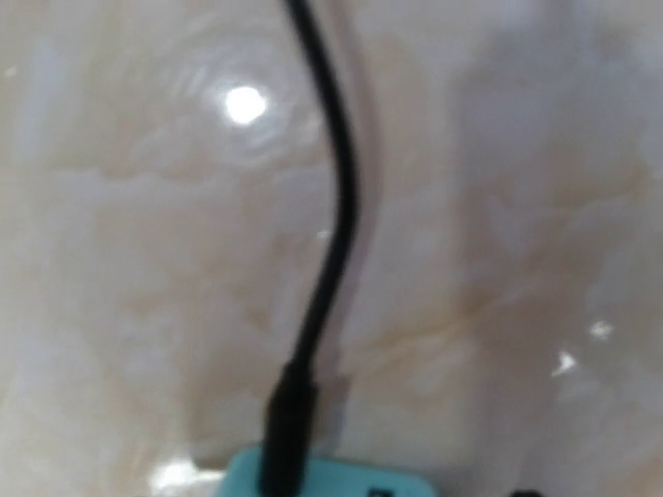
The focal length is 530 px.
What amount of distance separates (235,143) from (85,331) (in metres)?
0.050

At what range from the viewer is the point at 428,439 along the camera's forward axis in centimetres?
9.7

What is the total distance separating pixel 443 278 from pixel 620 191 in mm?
34

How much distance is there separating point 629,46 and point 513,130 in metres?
0.025

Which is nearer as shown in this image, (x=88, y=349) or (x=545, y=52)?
(x=545, y=52)

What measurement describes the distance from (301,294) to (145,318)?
0.103ft

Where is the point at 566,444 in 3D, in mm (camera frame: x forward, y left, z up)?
(94, -46, -38)

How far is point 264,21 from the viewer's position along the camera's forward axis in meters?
0.085

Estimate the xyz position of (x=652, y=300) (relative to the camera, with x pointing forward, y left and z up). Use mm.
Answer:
(86, -59, -9)

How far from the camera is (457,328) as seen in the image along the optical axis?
0.091m

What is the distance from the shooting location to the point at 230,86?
0.287ft

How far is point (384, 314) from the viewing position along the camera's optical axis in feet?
0.303

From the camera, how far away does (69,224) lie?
0.097m

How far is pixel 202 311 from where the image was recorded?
0.097m

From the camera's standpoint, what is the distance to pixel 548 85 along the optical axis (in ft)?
0.266

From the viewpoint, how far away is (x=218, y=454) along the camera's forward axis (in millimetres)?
103

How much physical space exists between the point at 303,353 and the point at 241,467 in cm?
2.4

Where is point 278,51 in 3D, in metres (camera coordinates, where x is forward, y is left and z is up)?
(0.085, 0.008, 0.033)

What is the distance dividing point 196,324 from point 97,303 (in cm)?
2.1
